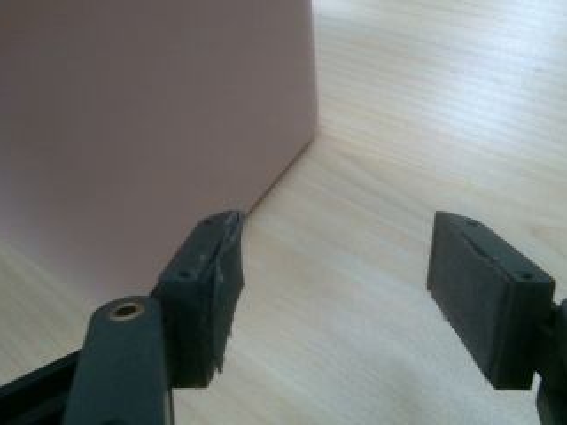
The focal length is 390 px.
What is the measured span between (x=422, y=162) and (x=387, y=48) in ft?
0.351

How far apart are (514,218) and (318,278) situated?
0.094 metres

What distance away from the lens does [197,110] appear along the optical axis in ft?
0.401

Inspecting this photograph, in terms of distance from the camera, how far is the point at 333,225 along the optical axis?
0.592ft

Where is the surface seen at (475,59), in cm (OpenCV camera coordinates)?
(12.4, -9.9, 24.1)

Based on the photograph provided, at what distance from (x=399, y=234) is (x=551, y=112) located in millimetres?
120

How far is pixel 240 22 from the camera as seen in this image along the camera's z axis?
114 mm

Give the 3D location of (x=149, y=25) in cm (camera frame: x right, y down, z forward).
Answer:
(-3.0, -4.2, 8.7)

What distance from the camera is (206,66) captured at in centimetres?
11.0

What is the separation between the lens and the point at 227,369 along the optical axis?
0.490 feet

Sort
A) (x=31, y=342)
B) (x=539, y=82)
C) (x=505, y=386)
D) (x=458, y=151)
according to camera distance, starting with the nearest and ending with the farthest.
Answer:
(x=505, y=386), (x=31, y=342), (x=458, y=151), (x=539, y=82)

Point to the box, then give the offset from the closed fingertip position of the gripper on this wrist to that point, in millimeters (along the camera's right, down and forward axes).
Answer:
(121, 115), offset (-60, -34, 0)

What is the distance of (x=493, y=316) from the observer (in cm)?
7.2

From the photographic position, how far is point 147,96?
0.106 m

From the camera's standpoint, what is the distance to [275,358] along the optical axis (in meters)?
0.149

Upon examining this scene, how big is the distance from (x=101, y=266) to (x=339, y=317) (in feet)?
0.294

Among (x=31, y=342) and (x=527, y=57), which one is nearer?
(x=31, y=342)

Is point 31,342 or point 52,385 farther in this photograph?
point 31,342
